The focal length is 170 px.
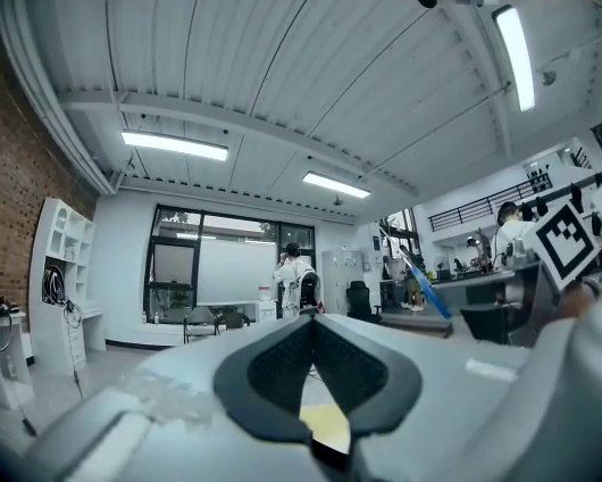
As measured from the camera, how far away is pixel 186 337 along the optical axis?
213.6 cm

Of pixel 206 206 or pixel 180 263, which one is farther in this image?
pixel 206 206

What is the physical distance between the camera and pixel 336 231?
4.230 metres

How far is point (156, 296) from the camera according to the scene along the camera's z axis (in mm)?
2361

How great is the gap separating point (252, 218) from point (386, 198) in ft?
9.327

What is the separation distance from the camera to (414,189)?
2901 mm

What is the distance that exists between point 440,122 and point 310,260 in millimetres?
3430

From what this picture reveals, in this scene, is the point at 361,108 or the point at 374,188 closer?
the point at 361,108

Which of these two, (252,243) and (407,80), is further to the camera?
(252,243)

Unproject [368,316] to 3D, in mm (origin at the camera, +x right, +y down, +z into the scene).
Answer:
(1268, 1454, 3005)

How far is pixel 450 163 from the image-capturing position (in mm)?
2007

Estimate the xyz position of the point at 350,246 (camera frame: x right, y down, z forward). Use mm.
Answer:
(1282, 143, 4336)

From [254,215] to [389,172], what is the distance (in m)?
2.617

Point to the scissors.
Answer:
(431, 293)

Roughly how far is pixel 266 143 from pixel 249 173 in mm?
710

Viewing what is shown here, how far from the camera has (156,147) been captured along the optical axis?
4.152 ft

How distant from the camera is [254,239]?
3.403 metres

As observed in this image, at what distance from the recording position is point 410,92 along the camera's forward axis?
1088 millimetres
